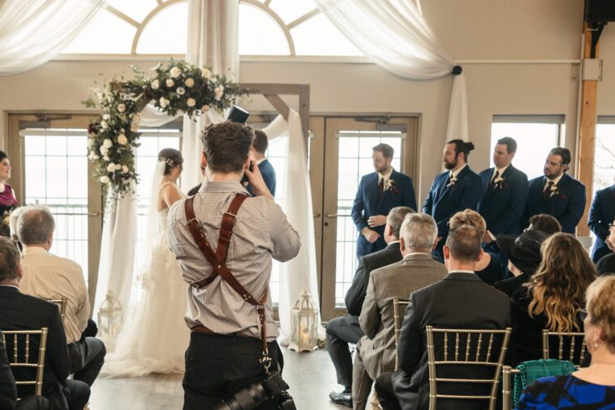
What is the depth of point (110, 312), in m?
7.281
